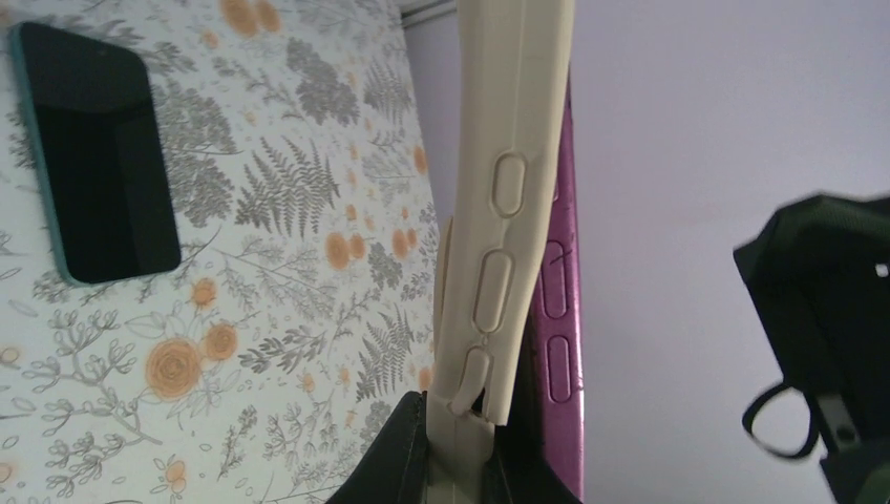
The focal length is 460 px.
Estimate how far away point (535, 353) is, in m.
0.07
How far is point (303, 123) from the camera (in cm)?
46.6
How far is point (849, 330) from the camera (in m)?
0.20
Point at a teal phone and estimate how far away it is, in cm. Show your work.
Pixel: (82, 76)
Endpoints: (73, 33), (120, 280)
Apparent span = sqrt((120 - 73)**2 + (280 - 33)**2) = 251 px
Physical span ~ 14.7 cm
Depth = focal length * physical span / apparent span = 460 * 14.7 / 251 = 26.9 cm
